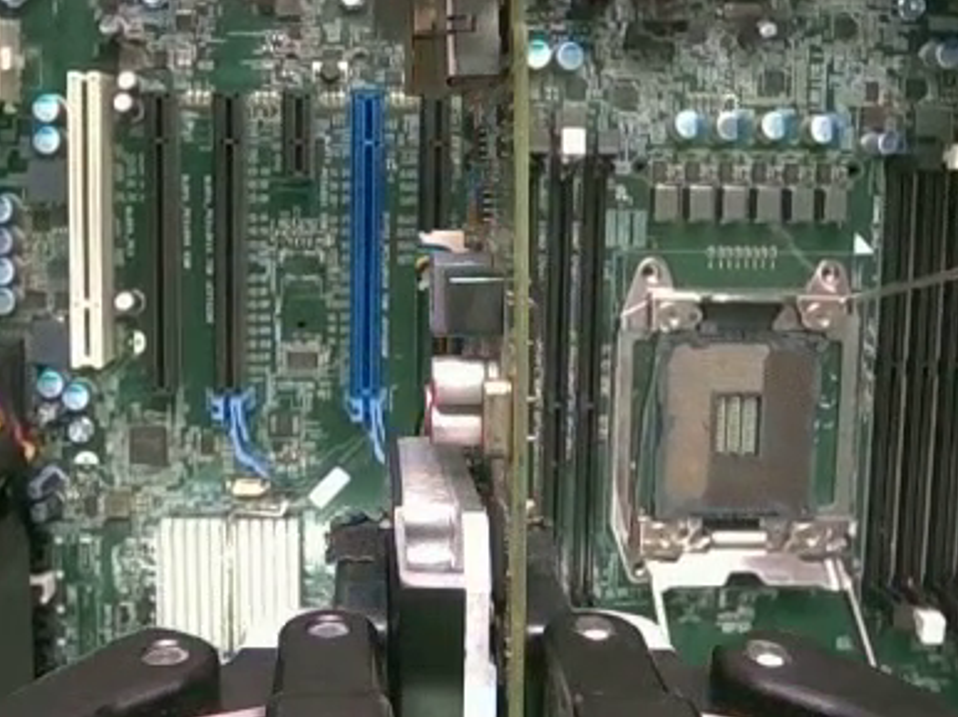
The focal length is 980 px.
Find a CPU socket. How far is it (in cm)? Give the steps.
Position in the image: (735, 410)
Edge pixels: (734, 291), (734, 574)
Size in pixels = 574 - 291 = 283 px
Real size ≈ 8.7 cm
Depth = focal length * real size / size in pixels = 980 * 8.7 / 283 = 30.1 cm
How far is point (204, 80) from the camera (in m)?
0.294
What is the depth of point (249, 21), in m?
0.294
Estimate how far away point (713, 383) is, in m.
0.303
